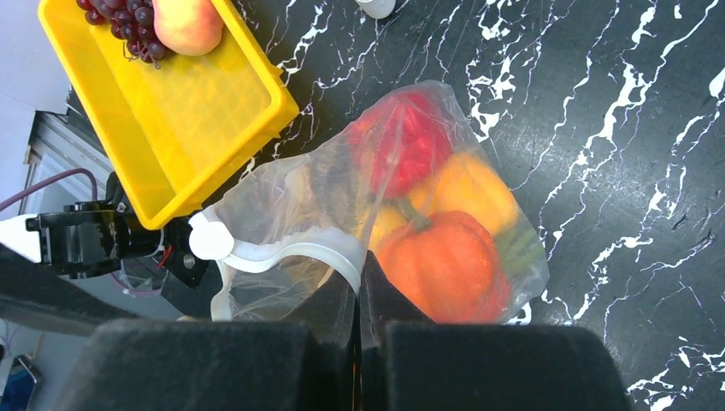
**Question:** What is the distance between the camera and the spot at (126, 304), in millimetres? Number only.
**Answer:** 557

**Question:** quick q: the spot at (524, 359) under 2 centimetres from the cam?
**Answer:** No.

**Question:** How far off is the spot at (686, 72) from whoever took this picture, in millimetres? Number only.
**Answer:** 294

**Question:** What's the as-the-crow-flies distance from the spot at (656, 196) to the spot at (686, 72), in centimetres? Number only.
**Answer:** 10.1

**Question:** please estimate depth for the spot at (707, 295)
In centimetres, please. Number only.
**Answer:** 29.6

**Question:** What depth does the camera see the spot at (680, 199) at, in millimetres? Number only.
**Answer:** 299

